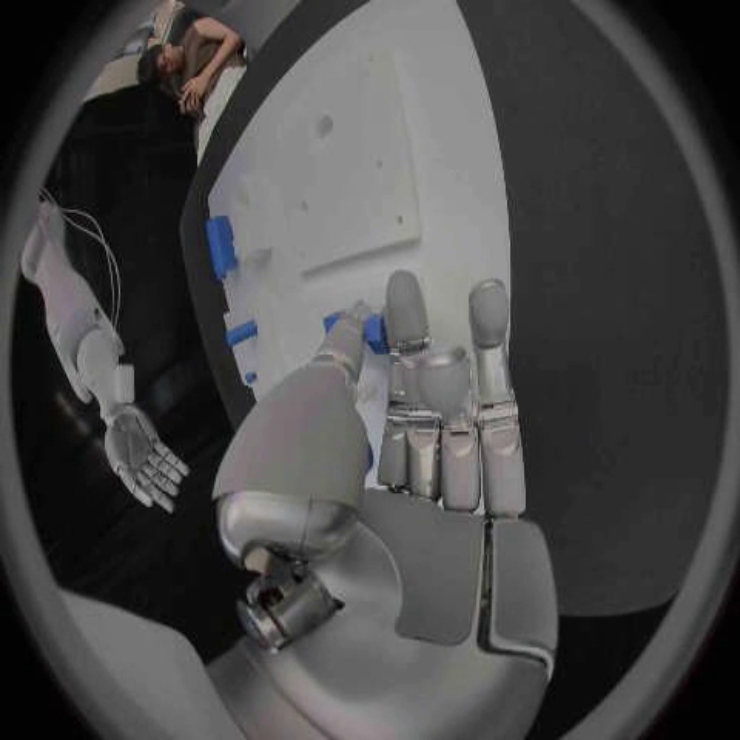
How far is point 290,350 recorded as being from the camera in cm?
22.6

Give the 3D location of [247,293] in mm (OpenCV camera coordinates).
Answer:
(-170, -83, 246)

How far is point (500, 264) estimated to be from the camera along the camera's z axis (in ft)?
0.31

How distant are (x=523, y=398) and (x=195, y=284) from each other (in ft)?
2.32

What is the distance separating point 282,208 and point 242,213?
0.190ft

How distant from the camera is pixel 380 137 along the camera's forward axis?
3.67 inches

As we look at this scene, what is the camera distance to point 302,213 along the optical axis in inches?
5.60

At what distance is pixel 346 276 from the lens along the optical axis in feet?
0.49

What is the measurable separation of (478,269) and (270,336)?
8.95 inches

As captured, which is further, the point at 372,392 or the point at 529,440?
the point at 372,392

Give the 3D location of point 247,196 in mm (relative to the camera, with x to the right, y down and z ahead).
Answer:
(-122, -135, 154)

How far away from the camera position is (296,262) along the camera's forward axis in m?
0.16

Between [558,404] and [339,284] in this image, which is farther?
[339,284]

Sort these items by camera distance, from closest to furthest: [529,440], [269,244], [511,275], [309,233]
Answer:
[511,275]
[529,440]
[309,233]
[269,244]

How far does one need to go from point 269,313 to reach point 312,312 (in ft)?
0.26

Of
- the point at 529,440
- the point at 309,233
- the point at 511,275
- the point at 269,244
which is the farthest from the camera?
the point at 269,244

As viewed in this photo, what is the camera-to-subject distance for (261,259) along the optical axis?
8.11 inches

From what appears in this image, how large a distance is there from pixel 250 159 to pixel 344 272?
0.17 metres

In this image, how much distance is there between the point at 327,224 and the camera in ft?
0.44

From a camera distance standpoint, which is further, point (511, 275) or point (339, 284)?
point (339, 284)

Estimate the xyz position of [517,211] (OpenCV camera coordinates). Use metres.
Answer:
(0.074, -0.065, 0.081)

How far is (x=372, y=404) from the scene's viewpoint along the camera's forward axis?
0.597 ft
